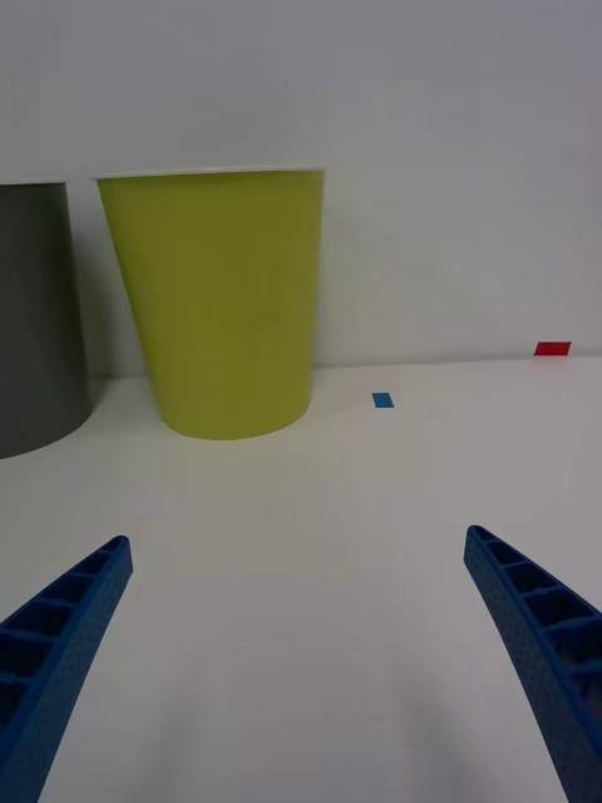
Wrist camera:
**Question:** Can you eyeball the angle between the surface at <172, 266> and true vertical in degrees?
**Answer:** 8°

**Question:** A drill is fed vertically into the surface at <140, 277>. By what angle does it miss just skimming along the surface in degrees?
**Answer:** 7°

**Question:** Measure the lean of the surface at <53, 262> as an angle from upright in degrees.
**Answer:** 6°

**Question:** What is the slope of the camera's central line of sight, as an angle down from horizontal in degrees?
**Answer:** 25°

